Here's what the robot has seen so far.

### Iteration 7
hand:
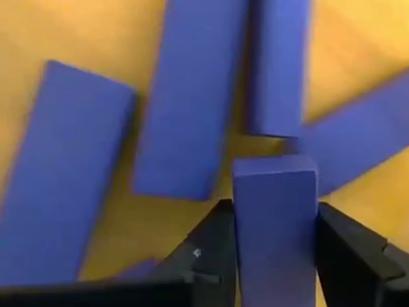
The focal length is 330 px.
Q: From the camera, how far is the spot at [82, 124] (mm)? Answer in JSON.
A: {"estimate_mm": 100}

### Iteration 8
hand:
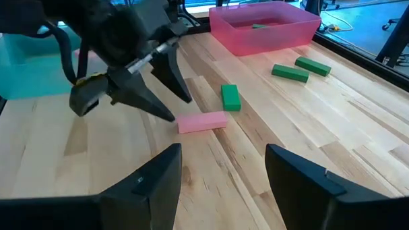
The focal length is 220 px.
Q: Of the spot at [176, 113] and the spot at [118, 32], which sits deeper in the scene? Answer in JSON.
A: {"estimate": "spot at [176, 113]"}
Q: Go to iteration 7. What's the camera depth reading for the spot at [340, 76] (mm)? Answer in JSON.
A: {"estimate_mm": 128}
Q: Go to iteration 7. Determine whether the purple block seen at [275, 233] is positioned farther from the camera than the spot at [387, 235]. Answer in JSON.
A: {"estimate": false}
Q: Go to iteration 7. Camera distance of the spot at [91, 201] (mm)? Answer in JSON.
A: {"estimate_mm": 102}
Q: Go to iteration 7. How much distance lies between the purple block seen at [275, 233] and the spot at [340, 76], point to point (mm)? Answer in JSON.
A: {"estimate_mm": 73}
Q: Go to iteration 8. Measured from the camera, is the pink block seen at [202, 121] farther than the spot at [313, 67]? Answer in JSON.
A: {"estimate": false}
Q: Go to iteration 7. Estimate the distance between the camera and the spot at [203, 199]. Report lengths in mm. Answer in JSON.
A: {"estimate_mm": 94}
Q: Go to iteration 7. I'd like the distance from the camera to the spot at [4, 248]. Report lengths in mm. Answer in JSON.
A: {"estimate_mm": 100}
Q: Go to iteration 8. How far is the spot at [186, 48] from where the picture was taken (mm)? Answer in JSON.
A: {"estimate_mm": 565}
